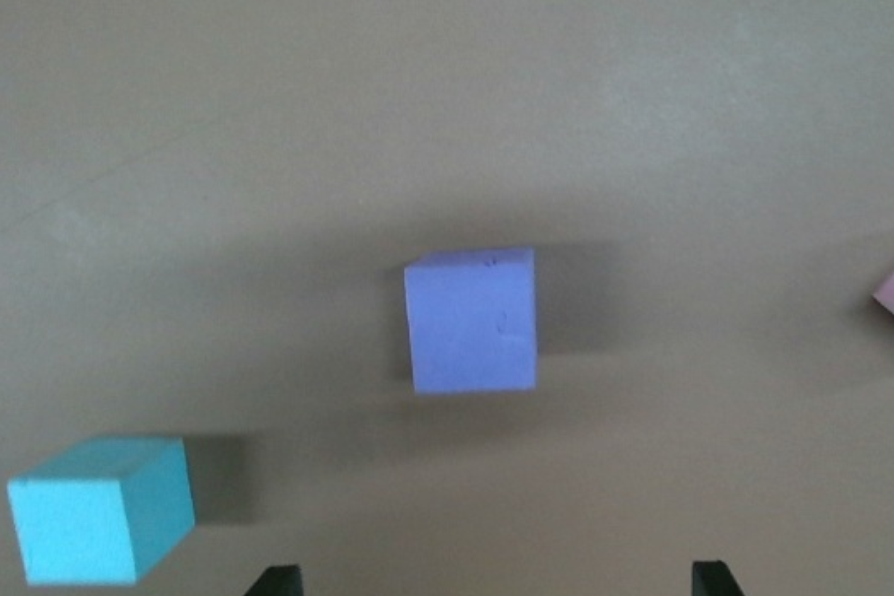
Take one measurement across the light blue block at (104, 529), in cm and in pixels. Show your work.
Real span ≈ 8.3 cm
Edge pixels: (91, 441), (113, 583)
Apparent span = √((113 − 91)² + (583 − 441)²) = 144 px
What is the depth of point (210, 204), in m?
0.36
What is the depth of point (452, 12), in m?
0.33
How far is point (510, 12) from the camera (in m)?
0.33
